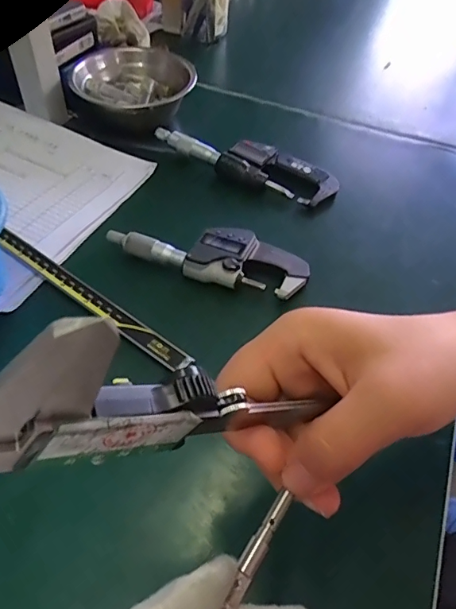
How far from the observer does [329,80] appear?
159.0 cm

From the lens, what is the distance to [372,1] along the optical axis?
1.423 meters

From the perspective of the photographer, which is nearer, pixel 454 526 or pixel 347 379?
pixel 347 379

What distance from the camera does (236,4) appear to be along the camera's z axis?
0.907m

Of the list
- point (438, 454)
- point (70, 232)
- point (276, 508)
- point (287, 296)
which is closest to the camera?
point (276, 508)

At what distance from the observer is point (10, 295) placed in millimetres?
352

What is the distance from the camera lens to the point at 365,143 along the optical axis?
0.509 m

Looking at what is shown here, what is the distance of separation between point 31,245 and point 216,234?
0.151m

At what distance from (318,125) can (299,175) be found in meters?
0.116

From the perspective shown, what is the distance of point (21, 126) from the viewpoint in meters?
0.482

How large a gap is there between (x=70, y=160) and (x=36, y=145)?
0.043 meters

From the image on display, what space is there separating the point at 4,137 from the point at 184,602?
470mm

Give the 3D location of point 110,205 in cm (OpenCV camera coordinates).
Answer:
(-10.6, -8.9, 42.3)

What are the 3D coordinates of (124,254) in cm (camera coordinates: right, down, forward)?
(-8.6, -4.1, 38.8)

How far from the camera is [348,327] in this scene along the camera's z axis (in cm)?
17.9

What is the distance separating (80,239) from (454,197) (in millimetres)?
369

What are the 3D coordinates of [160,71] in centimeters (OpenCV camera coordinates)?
(-7.3, -25.2, 51.0)

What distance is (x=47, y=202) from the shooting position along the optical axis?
422 mm

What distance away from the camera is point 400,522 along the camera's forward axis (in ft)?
0.880

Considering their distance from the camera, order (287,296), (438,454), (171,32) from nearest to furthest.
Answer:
1. (438,454)
2. (287,296)
3. (171,32)

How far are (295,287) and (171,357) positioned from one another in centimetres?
11.0

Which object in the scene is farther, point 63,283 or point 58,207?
point 58,207

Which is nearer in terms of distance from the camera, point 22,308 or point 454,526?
point 22,308
